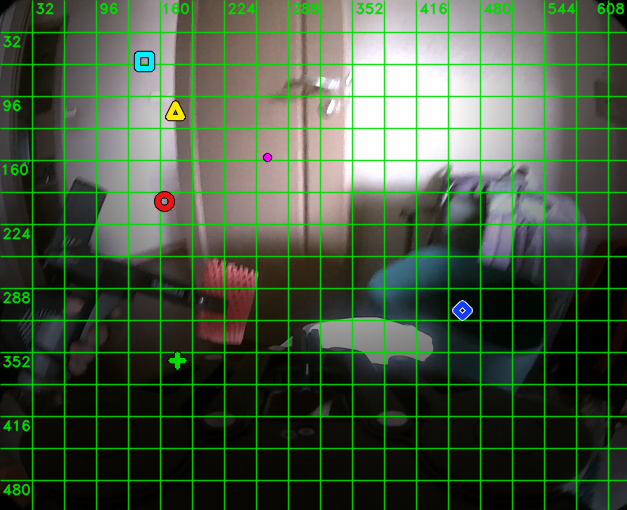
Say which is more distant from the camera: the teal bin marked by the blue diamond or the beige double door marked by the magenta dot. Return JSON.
{"estimate": "beige double door"}
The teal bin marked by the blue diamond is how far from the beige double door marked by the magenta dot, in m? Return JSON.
{"estimate_m": 0.718}
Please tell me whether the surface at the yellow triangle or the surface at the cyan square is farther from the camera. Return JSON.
{"estimate": "surface at the cyan square"}
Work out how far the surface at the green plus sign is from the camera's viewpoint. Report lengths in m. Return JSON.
{"estimate_m": 1.141}
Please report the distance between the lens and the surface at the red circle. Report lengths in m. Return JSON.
{"estimate_m": 2.203}
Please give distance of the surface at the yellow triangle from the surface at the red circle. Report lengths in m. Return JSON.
{"estimate_m": 1.372}
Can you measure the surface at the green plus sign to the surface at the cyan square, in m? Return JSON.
{"estimate_m": 2.141}
